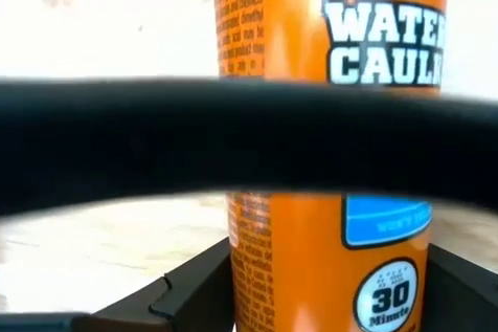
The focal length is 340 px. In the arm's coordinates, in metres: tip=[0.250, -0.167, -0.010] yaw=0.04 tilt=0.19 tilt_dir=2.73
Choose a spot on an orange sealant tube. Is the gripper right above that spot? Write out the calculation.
Orange sealant tube: at (329, 256)
Spot straight below the gripper: (324, 251)
Offset right in the image ≈ 0.005 m
Offset up in the image ≈ 0.018 m
Image right, in the arm's axes = (cos(yaw), sin(yaw)) = (cos(0.04), sin(0.04)) = (0.999, 0.040)
Image up, in the arm's axes = (-sin(yaw), cos(yaw)) = (-0.040, 0.999)
Move = offset right · image right + offset up · image up = 0.005 · (0.999, 0.040) + 0.018 · (-0.040, 0.999) = (0.004, 0.018) m
Target = tip + move = (0.250, -0.167) + (0.004, 0.018) = (0.254, -0.149) m
Distance to move = √(0.004² + 0.018²) = 0.018 m
Lined up (within 0.02 m)? 0.018 < 0.02, so yes
